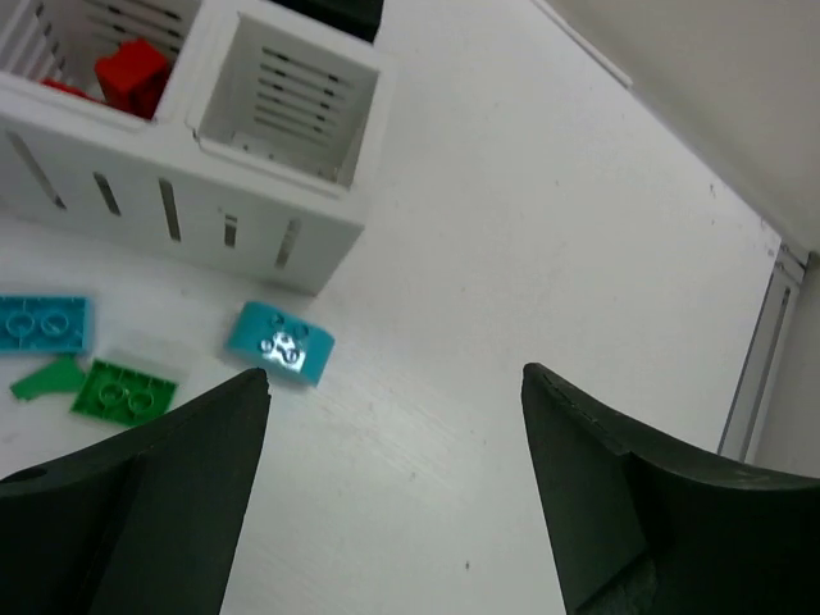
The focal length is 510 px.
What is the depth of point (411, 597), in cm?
33.3
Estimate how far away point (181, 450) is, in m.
0.094
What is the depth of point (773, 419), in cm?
51.9
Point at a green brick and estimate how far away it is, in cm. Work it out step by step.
Pixel: (123, 396)
Opposite edges: (117, 422), (132, 369)
Apparent size = √((132 − 117)² + (422 − 369)²) = 55 px
Actual size ≈ 3.0 cm
Distance from the camera = focal length × actual size / apparent size = 510 × 3.0 / 55 = 27.8 cm
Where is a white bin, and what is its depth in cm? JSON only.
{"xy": [246, 178], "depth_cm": 22.9}
